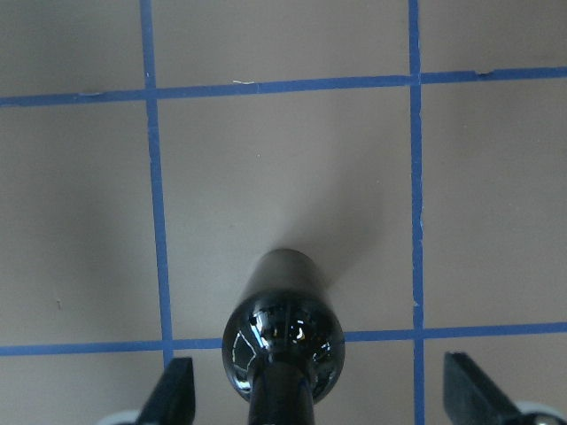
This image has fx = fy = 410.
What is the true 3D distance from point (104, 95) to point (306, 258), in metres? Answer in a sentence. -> In the real scene, point (104, 95) and point (306, 258) are separated by 0.240 m, point to point.
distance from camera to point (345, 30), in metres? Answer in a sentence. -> In this image, the depth of point (345, 30) is roughly 0.369 m.
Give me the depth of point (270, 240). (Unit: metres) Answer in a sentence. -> Relative to the camera, point (270, 240) sits at a depth of 0.386 m.
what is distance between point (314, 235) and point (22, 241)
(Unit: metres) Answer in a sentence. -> Point (314, 235) and point (22, 241) are 0.278 m apart.
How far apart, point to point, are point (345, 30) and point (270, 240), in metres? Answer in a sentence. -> The segment joining point (345, 30) and point (270, 240) has a length of 0.203 m.
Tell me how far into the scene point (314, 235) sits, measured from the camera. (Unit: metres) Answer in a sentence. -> The range from the camera to point (314, 235) is 0.385 m.
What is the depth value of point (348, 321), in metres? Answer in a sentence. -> From the viewpoint of this photo, point (348, 321) is 0.392 m away.
